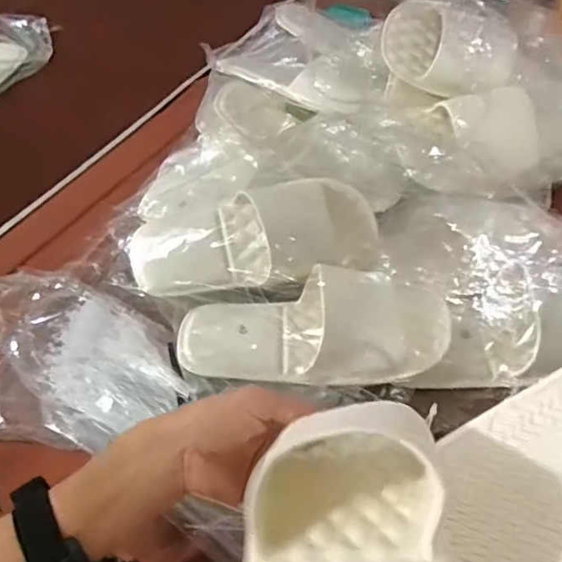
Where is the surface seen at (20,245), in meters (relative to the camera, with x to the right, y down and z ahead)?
(-0.311, -0.042, 0.676)

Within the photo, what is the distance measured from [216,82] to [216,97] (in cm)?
2.2

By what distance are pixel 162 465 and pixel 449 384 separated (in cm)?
25.9

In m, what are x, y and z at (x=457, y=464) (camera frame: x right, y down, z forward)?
(0.103, 0.107, 0.338)

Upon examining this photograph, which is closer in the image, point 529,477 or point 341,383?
point 529,477

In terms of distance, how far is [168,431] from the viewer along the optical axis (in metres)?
0.351

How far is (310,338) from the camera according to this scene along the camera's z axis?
19.20 inches

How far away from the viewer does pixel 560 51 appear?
76.7 centimetres

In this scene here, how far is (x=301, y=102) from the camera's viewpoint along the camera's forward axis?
685 millimetres

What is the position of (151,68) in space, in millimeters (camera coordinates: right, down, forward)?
(-263, -431, 1160)

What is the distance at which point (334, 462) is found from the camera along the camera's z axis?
0.346m

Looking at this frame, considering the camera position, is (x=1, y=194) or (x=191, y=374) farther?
(x=1, y=194)

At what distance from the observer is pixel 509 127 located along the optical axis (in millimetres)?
612

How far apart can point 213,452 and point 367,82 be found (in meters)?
0.463

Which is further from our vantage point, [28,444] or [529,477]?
[28,444]

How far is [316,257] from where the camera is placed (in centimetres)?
51.8

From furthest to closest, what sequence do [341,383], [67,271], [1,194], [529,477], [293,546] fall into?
[1,194] → [67,271] → [341,383] → [529,477] → [293,546]

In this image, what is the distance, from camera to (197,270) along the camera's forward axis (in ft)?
1.752

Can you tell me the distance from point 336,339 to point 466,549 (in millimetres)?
189

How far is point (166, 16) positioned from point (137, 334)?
93.8 centimetres

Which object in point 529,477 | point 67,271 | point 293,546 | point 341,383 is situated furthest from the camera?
point 67,271

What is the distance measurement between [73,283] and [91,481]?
282 mm

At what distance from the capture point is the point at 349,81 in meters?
0.646
